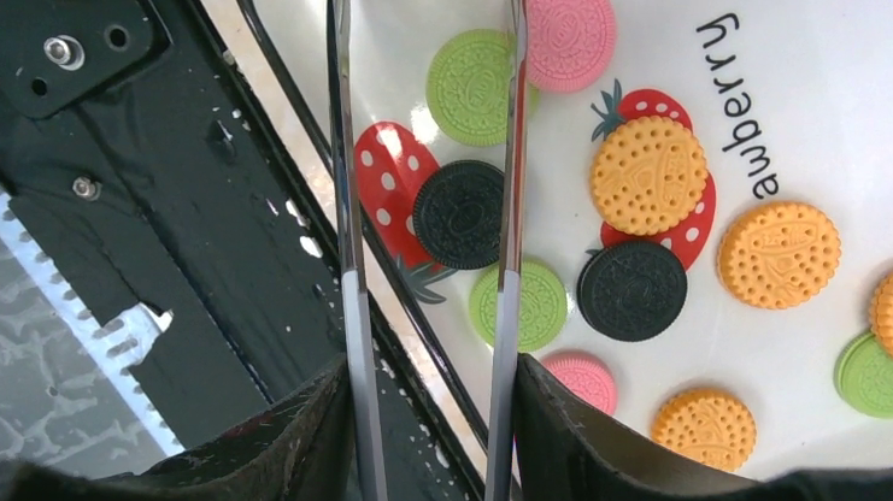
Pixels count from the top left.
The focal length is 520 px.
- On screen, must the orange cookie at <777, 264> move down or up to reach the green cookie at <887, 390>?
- Down
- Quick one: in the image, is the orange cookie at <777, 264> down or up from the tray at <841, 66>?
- Down
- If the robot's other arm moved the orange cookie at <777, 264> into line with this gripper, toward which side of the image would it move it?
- Left
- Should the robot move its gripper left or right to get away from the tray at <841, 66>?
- Left
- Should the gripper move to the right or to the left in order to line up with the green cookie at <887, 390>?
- Right
